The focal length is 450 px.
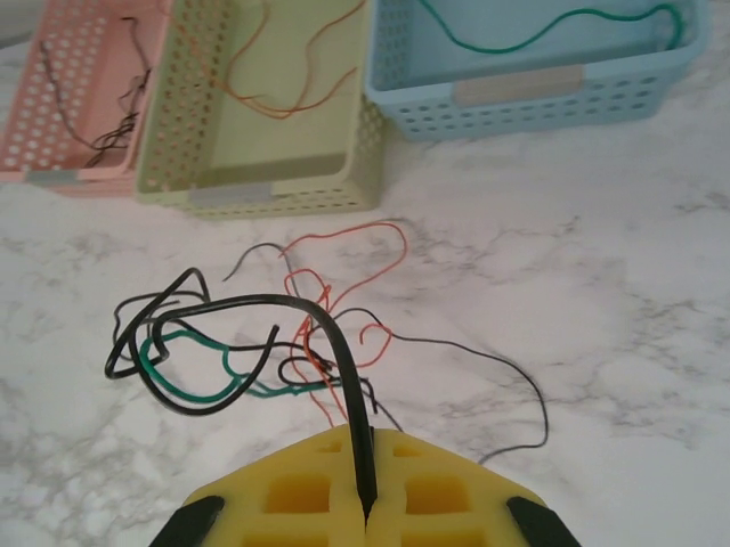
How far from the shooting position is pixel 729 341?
0.927 feet

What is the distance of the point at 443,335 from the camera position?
1.141 feet

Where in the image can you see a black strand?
[510,364]

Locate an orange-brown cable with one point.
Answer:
[294,109]

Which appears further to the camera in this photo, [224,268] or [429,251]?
[224,268]

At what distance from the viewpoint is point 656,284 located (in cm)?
30.4

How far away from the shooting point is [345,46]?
17.57 inches

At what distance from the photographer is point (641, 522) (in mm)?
276

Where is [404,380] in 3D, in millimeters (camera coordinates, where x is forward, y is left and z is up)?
(350, -31, -80)

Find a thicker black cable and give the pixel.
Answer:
(335,342)

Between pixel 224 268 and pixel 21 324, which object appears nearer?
pixel 224 268

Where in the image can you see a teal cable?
(543, 31)

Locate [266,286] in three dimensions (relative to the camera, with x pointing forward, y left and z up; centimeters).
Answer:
(41.7, 9.1, -0.9)

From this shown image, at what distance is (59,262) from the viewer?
0.529m

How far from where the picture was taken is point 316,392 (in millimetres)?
374

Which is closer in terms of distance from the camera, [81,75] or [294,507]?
[294,507]

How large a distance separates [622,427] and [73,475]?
494 millimetres

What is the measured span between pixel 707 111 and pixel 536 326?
0.196 meters

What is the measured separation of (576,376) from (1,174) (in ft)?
1.901

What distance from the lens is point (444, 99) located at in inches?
12.21

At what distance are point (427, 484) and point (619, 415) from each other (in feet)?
0.913
